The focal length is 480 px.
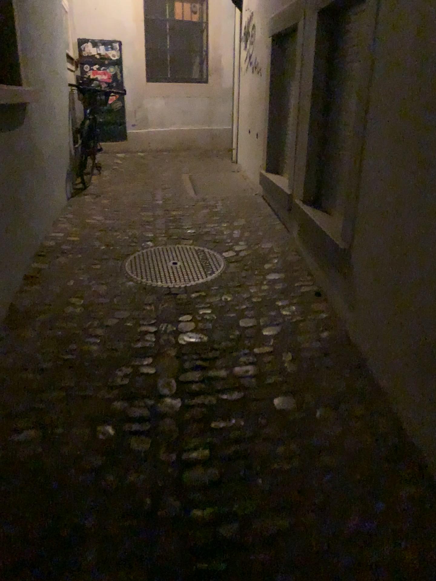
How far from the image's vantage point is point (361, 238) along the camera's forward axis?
7.32ft

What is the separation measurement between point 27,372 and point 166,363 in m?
0.60

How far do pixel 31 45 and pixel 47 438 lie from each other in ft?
9.03

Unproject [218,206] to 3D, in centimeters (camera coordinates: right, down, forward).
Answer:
(1, -72, 445)

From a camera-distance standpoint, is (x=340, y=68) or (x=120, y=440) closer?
(x=120, y=440)

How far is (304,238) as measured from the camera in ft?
11.2

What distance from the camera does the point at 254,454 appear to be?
5.56ft

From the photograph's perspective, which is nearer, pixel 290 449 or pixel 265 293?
pixel 290 449

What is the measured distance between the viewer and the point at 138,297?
111 inches

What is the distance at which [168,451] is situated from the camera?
170cm

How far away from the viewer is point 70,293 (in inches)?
111

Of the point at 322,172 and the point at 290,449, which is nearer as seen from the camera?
the point at 290,449

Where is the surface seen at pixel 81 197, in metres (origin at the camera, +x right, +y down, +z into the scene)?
(-1.28, -0.82, 4.55)

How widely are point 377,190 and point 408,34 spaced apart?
58 centimetres

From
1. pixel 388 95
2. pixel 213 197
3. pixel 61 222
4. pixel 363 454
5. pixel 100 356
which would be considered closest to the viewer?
pixel 363 454

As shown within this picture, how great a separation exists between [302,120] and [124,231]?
1593 millimetres

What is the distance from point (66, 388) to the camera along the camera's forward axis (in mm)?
2012

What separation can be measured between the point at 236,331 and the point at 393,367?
84 cm

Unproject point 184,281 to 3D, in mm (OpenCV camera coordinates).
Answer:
(-210, -17, 3043)

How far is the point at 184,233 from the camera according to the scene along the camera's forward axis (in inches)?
151

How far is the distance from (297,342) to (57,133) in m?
2.82

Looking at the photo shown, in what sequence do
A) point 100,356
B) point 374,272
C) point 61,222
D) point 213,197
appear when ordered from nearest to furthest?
point 374,272 → point 100,356 → point 61,222 → point 213,197

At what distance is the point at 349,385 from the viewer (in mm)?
2020
